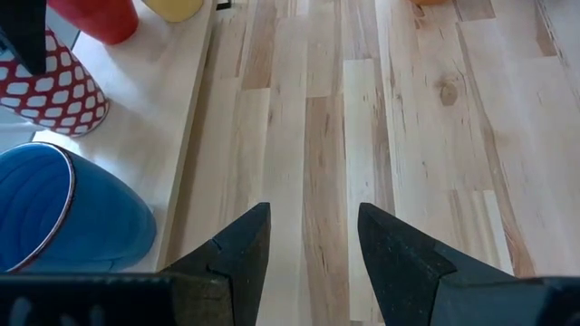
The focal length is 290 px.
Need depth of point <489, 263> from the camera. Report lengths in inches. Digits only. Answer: 9.5
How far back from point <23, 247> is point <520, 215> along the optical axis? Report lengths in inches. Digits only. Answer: 1.8
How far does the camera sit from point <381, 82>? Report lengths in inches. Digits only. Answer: 13.0
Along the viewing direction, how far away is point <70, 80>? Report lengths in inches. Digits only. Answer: 11.0
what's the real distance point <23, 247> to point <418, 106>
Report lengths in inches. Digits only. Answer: 14.3
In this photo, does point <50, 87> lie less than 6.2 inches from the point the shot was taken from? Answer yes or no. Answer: No.
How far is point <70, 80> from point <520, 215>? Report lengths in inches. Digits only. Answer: 17.0
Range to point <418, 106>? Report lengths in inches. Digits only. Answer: 12.2
